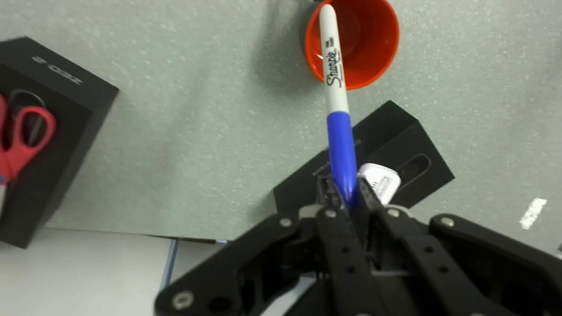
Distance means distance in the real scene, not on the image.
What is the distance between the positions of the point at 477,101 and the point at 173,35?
1.299 feet

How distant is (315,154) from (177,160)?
18.6 centimetres

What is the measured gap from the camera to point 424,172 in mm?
384

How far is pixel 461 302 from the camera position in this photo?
0.244ft

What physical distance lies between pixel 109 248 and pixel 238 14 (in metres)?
0.447

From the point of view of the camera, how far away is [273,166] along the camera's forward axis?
17.60 inches

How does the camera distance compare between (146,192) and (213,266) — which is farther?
(146,192)

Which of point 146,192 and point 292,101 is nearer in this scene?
point 292,101

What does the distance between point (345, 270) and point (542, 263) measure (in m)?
0.061

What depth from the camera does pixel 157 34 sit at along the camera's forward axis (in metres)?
0.353

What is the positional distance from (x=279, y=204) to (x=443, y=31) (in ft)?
0.961

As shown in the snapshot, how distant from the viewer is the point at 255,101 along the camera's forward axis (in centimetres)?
40.1

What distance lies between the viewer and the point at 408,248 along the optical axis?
0.320 feet

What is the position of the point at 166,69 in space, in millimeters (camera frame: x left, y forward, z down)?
(133, 371, -104)

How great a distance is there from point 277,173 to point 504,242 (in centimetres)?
35.5

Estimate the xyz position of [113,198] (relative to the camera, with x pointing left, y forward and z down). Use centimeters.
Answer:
(23.0, 44.1, 5.3)

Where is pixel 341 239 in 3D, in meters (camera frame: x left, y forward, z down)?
(-0.019, 0.102, 0.026)

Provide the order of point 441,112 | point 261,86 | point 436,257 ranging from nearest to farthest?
point 436,257 → point 261,86 → point 441,112

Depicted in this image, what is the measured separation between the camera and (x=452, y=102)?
0.431m

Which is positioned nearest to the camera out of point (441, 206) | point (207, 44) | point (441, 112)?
point (207, 44)

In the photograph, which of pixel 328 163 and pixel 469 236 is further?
pixel 328 163

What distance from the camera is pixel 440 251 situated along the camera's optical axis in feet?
0.315

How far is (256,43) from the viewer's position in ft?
1.211
